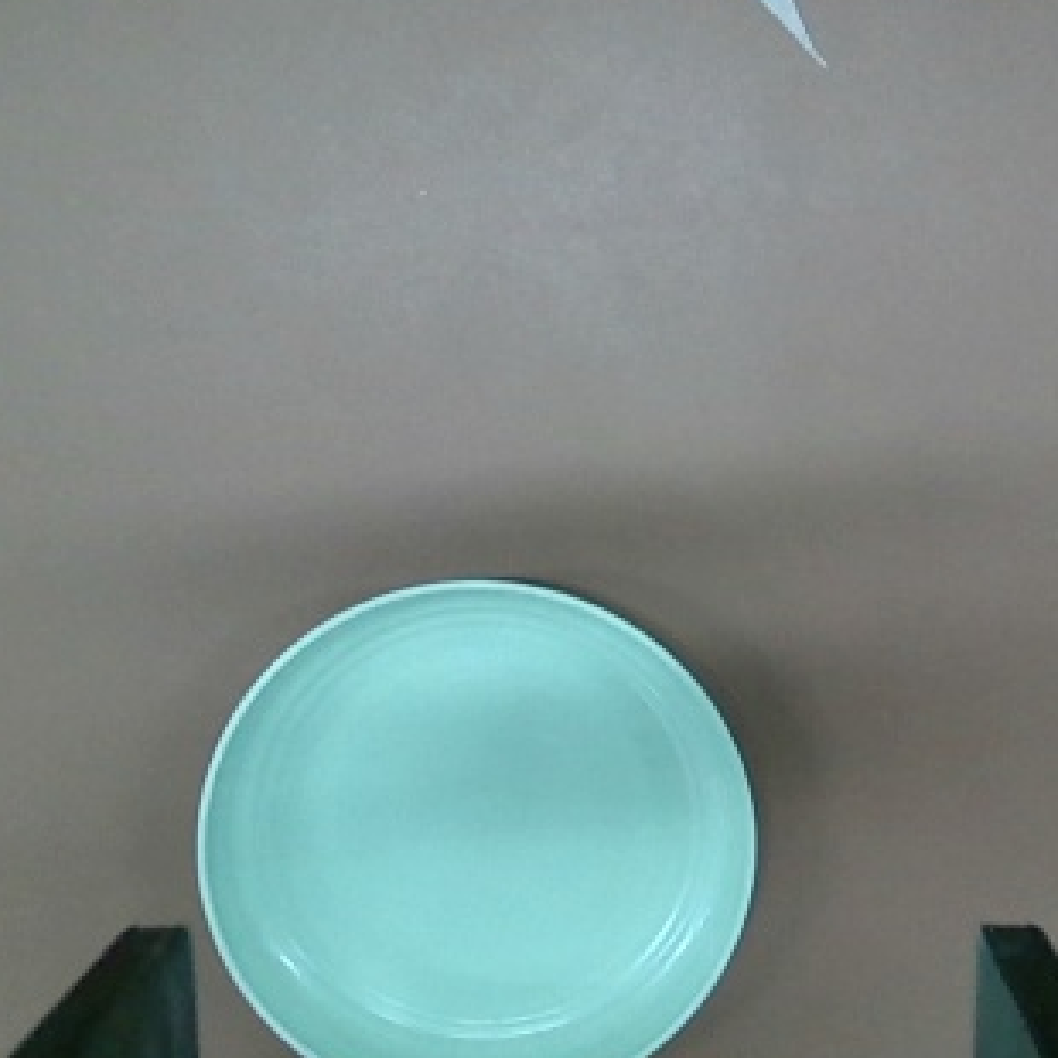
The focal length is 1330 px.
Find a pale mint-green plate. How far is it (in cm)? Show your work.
Location: (476, 807)
Edge pixels: (199, 846), (752, 846)
Span in the image = 752 - 199 = 553 px
Actual span ≈ 19.7 cm
Depth = focal length · actual span / span in the image = 1330 · 19.7 / 553 = 47.4 cm
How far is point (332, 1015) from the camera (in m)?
0.485
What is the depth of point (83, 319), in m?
0.472
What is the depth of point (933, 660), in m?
0.497
